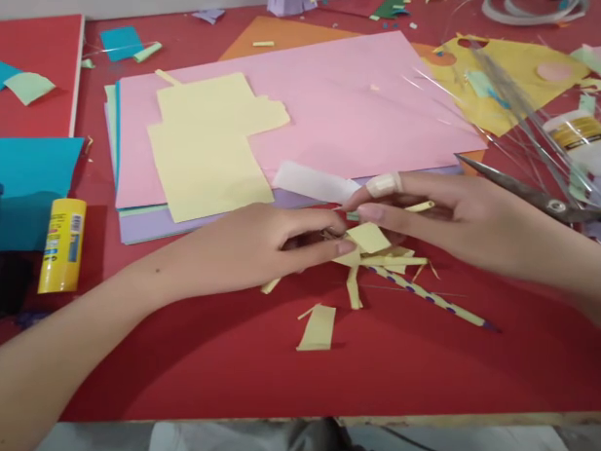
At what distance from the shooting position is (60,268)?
8.43 inches

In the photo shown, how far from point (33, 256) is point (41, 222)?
3.8 centimetres

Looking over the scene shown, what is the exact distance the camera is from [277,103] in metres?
0.285

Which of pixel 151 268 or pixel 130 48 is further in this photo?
pixel 130 48

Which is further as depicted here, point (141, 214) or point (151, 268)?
point (141, 214)

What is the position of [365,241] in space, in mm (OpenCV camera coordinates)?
(42, 13, 213)

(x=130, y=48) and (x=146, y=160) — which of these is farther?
(x=130, y=48)

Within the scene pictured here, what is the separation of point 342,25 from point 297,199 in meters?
0.297

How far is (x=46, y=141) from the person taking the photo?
26.0cm

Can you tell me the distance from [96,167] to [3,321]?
0.179 metres

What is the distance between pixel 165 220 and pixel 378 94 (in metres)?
0.258

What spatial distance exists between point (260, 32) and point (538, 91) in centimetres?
30.0

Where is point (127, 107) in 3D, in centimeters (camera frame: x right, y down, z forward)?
(-18.0, -16.3, 28.3)

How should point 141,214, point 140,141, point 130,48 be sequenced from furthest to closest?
point 130,48
point 140,141
point 141,214

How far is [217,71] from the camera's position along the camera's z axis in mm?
300

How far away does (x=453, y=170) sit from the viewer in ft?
0.911

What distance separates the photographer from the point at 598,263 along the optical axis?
0.177m

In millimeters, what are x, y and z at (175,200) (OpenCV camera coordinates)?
(-108, -28, 250)

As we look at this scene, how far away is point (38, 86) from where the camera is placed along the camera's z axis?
0.276 m

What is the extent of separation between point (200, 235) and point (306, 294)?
104 mm

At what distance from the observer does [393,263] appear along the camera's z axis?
0.234 meters

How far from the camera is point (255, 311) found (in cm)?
22.7

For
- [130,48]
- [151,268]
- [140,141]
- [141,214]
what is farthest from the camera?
[130,48]
